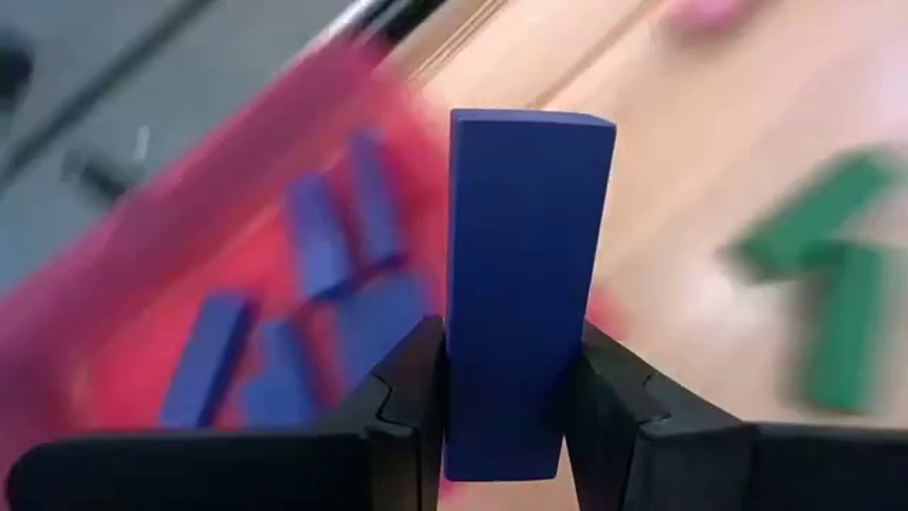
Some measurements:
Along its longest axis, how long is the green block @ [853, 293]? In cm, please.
At its longest, the green block @ [853, 293] measures roughly 7.2 cm.
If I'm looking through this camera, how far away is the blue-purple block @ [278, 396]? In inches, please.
From where the picture was taken, the blue-purple block @ [278, 396] is about 8.9 in away.
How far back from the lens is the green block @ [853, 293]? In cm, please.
The distance between the lens and the green block @ [853, 293] is 19.8 cm.
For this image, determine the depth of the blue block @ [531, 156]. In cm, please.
In this image, the depth of the blue block @ [531, 156] is roughly 6.7 cm.
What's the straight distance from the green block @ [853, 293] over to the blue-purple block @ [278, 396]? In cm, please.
The blue-purple block @ [278, 396] lies at a distance from the green block @ [853, 293] of about 26.7 cm.
